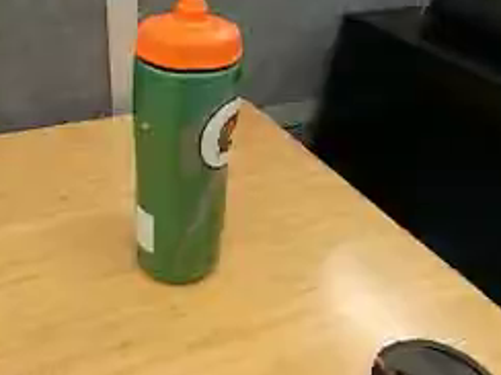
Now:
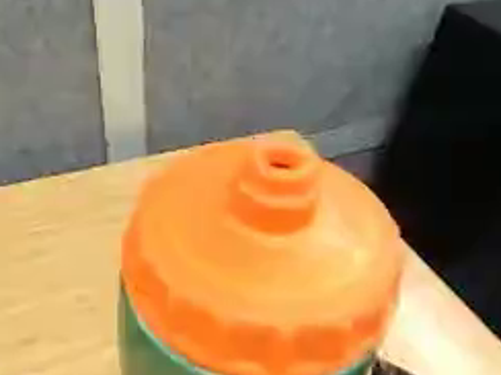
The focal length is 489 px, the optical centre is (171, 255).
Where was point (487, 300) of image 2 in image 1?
hidden
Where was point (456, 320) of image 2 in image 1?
[340, 190]
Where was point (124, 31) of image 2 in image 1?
[124, 20]
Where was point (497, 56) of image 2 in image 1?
[381, 44]
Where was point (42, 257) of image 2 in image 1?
[69, 157]
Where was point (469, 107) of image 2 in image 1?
[368, 83]
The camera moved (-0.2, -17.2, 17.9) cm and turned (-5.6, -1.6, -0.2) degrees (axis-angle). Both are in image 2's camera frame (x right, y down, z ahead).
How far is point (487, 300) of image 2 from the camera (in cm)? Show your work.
Match in image 1: hidden, so can't triangulate
Estimated depth ≈ 56.3 cm
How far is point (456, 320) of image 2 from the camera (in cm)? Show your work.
Match in image 1: (340, 190)
Lens distortion: small
Without the rotation = (340, 190) rotated by (5.6, 1.6, 0.2) degrees = (359, 140)
Disparity in y = 140 - 320 = -180 px
Pixels from centre = 140 - 255 = -115 px
Depth = (focal length * move down - pixels from centre * move ahead) / disparity = (489 * (-17.2) - (-115) * 17.9) / (-180) = (-8410.8 - (-2058.5)) / (-180) = -6352.3 / (-180) = 35.3 cm
